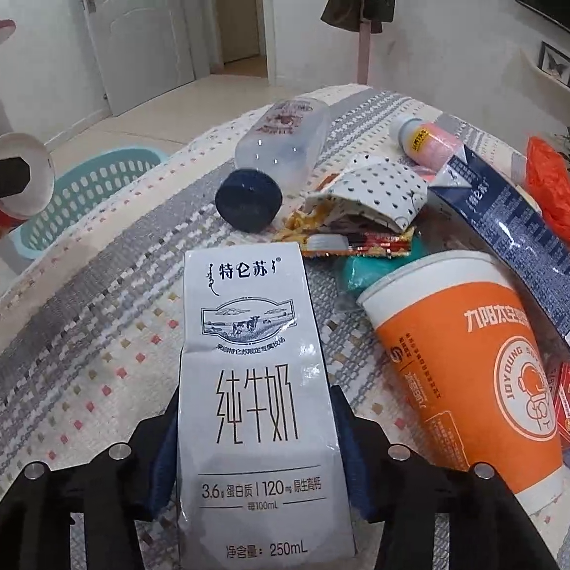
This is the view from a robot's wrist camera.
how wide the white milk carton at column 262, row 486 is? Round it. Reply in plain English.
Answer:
From the image, the width of the white milk carton at column 262, row 486 is estimated at 5 cm.
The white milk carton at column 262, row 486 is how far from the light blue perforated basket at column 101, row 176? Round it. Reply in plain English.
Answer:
In the real scene, the light blue perforated basket at column 101, row 176 and the white milk carton at column 262, row 486 are separated by 58 cm, point to point.
